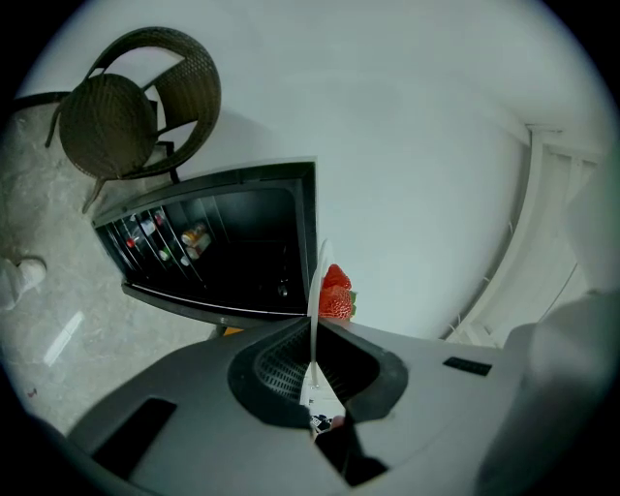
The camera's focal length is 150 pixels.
What's the depth to the point at (312, 329)? No need to be exact. Answer: 10 centimeters
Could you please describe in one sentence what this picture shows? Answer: The picture shows a wide-angle view of a pale room with a woven chair, a black fridge-like unit containing small colourful items, and red strawberry-like objects beside a thin white item at a grey gripper.
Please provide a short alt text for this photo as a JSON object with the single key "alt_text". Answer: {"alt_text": "Fisheye view over a grey gripper towards a dark wicker chair, a black cabinet-like unit and a red strawberry-like object against a pale wall."}
What's the z-distance of the point at (251, 202) from the camera? No need to be exact. Answer: 52 centimeters
Judge whether the dark fridge at (243, 258) lies more than 100 centimeters away from the camera. Reply YES or NO. Answer: NO
Depth of the point at (295, 167) from the viewer? No need to be exact. Answer: 19 centimeters
